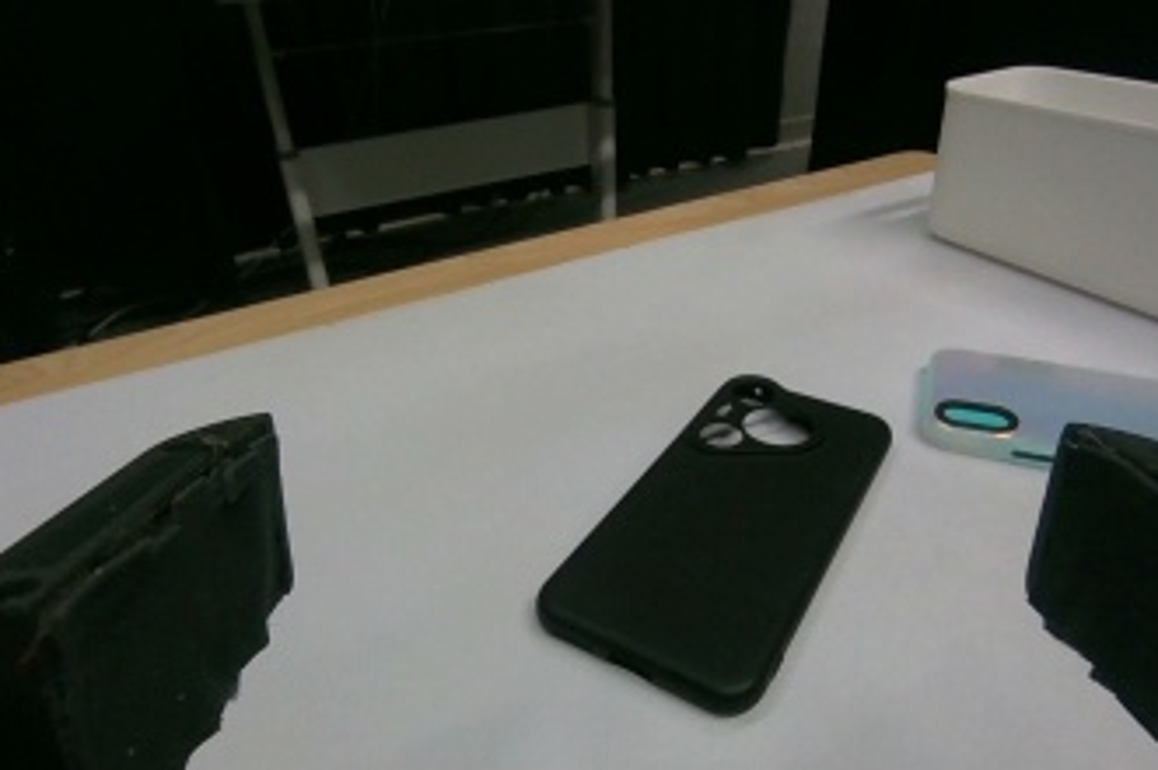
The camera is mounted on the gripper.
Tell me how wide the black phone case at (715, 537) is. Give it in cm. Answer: Probably around 7.4 cm.
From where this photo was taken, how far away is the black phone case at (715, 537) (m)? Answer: It's 0.263 m away.
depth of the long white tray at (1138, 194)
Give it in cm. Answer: Depth: 38.3 cm.
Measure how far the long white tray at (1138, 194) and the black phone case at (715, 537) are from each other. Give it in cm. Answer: Looks like 30.8 cm.
